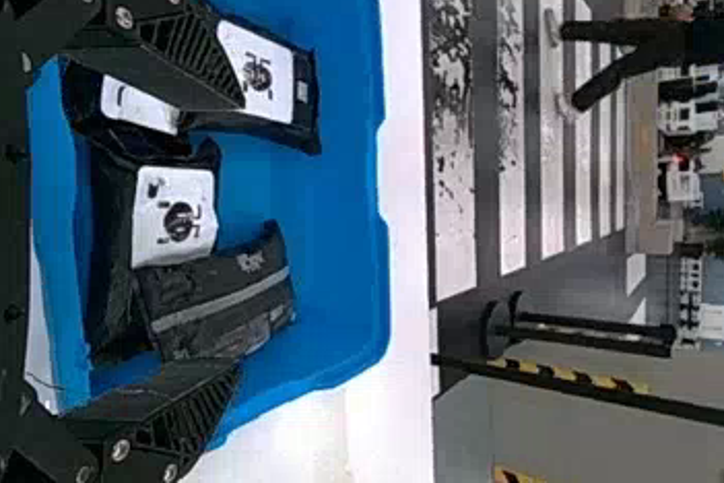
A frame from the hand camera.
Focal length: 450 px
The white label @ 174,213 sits 0.264 m from the camera.
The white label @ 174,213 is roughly 0.048 m across.
